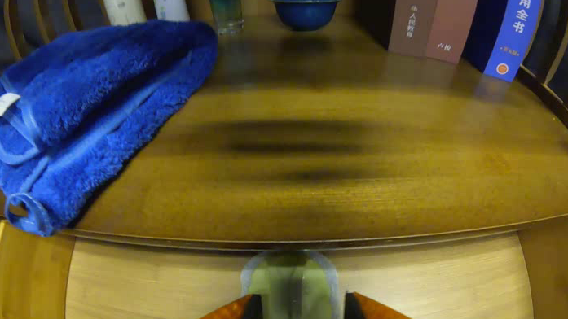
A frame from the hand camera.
<question>Calculate the distance from the spot at column 263, row 34 to the folded blue towel at column 93, row 107. Answer in millimeters. Return JSON.</question>
<answer>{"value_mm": 200}</answer>
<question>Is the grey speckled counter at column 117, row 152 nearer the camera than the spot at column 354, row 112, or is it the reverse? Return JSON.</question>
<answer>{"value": null}</answer>
<question>From where this photo was taken, how far away is the spot at column 84, row 159 (millimeters)? Return JSON.</question>
<answer>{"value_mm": 109}</answer>
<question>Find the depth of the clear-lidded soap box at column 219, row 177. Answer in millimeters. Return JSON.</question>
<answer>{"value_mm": null}</answer>
